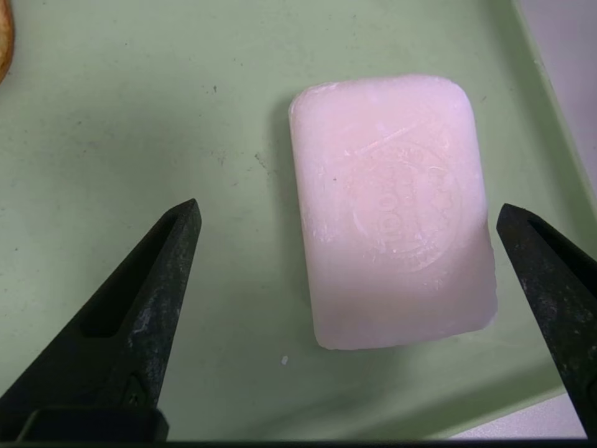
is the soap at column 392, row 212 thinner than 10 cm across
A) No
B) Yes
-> B
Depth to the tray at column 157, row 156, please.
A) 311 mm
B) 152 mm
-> B
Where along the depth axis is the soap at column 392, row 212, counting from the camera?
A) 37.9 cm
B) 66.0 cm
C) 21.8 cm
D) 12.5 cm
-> D
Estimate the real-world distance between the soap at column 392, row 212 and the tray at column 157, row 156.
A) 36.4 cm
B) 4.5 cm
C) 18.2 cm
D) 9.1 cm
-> D
